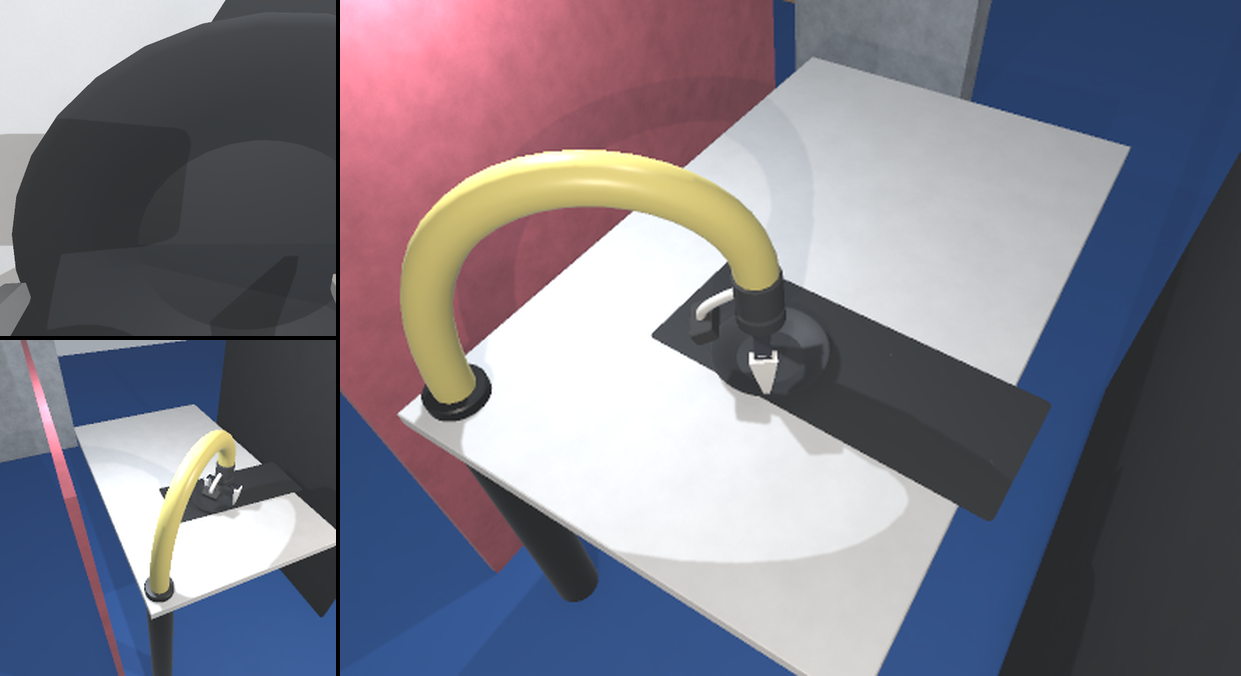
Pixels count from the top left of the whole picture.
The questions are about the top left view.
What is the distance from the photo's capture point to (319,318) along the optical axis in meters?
0.123

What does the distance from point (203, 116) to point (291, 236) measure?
65 millimetres

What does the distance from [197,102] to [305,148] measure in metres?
0.044

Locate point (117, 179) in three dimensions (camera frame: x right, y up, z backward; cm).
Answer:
(-1.7, -0.4, -9.8)

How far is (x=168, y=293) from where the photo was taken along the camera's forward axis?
127 mm

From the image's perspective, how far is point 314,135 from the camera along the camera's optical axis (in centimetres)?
8.8

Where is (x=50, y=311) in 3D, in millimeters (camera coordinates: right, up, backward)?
(-44, -55, -113)

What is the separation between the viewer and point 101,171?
0.309ft

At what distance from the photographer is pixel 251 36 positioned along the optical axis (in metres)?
0.066

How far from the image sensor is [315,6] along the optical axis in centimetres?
7.9

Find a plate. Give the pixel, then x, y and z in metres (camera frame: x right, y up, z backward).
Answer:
(264, 185), at (0.037, -0.007, -0.100)

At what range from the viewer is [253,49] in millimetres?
69

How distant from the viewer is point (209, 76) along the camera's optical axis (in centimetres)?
7.5

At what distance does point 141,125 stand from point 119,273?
0.068 meters
